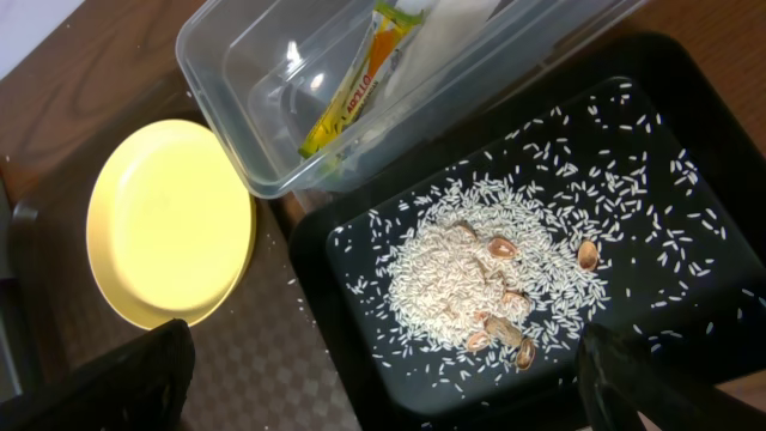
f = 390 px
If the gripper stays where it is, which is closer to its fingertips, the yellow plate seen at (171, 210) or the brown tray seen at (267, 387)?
the brown tray
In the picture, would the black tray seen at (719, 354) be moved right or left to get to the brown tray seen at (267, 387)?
left
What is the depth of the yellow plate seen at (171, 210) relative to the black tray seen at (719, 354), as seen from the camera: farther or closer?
farther
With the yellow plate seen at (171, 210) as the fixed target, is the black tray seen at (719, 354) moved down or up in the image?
up
